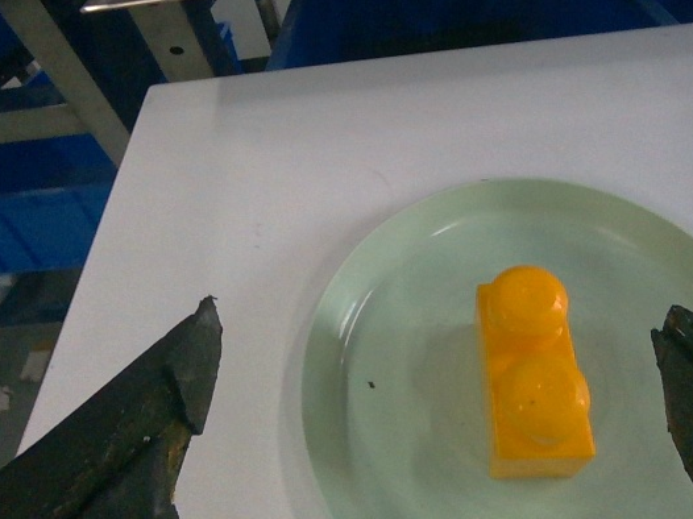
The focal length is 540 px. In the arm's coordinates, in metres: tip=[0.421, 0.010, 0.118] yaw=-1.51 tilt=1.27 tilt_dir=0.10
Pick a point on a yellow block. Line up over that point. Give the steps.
Yellow block: pixel (538, 393)
Where the gripper would land: (459, 501)
Error right in the picture ≈ 0.027 m
Error up in the picture ≈ 0.015 m
Picture right, in the arm's axes = (cos(yaw), sin(yaw)) = (cos(-1.51), sin(-1.51)) = (0.061, -0.998)
Picture up, in the arm's axes = (-sin(yaw), cos(yaw)) = (0.998, 0.061)
Move = error right × picture right + error up × picture up = 0.027 × (0.061, -0.998) + 0.015 × (0.998, 0.061) = (0.017, -0.026) m
Goal = tip + move = (0.421, 0.010) + (0.017, -0.026) = (0.438, -0.016) m
Distance to move = √(0.017² + (-0.026)²) = 0.031 m
Lined up before the move (within 0.02 m)? 0.031 ≥ 0.02, so no
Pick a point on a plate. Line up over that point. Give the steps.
Plate: pixel (394, 423)
Where the gripper would land: (459, 501)
Error right in the picture ≈ -0.022 m
Error up in the picture ≈ 0.029 m
Picture right, in the arm's axes = (cos(yaw), sin(yaw)) = (cos(-1.51), sin(-1.51)) = (0.061, -0.998)
Picture up, in the arm's axes = (-sin(yaw), cos(yaw)) = (0.998, 0.061)
Move = error right × picture right + error up × picture up = -0.022 × (0.061, -0.998) + 0.029 × (0.998, 0.061) = (0.028, 0.024) m
Goal = tip + move = (0.421, 0.010) + (0.028, 0.024) = (0.449, 0.034) m
Distance to move = √(0.028² + 0.024²) = 0.037 m
Lined up before the move (within 0.02 m)? 0.037 ≥ 0.02, so no
